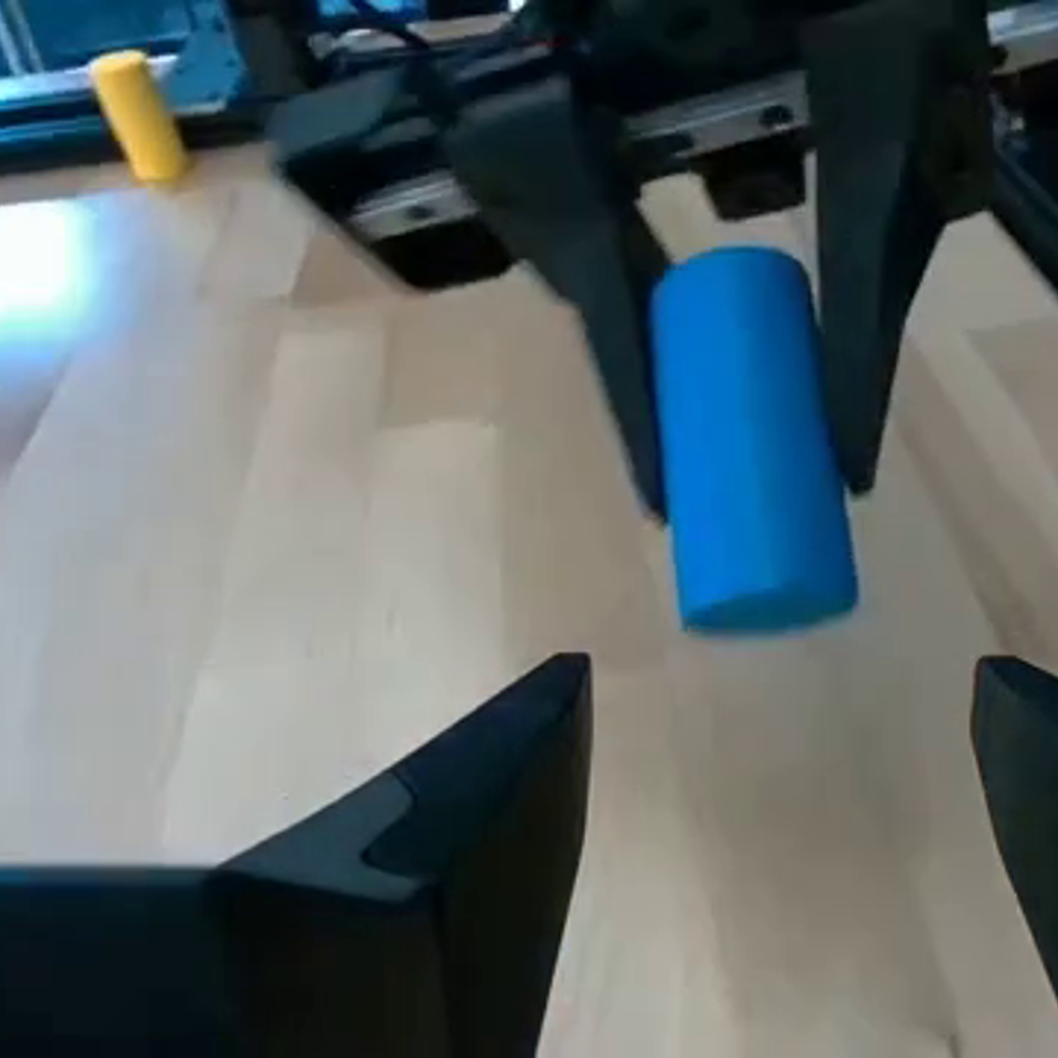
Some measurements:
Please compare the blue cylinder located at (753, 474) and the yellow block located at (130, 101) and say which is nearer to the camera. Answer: The blue cylinder.
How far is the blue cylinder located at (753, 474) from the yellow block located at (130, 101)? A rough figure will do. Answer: Approximately 51 cm.
